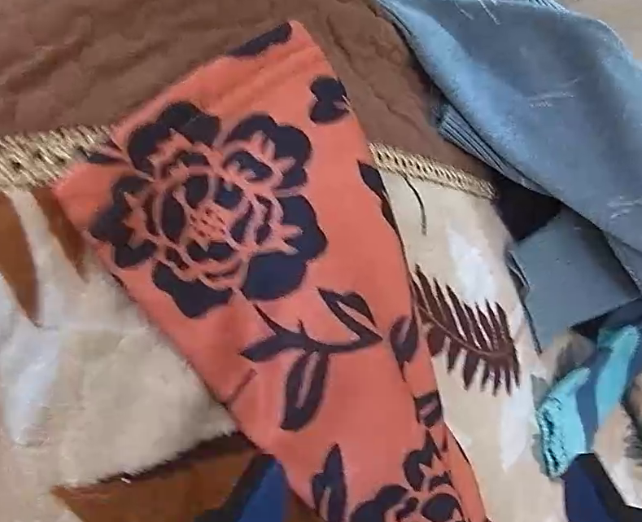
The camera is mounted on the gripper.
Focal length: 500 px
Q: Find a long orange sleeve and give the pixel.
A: x=230, y=212
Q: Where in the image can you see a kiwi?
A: No kiwi in view
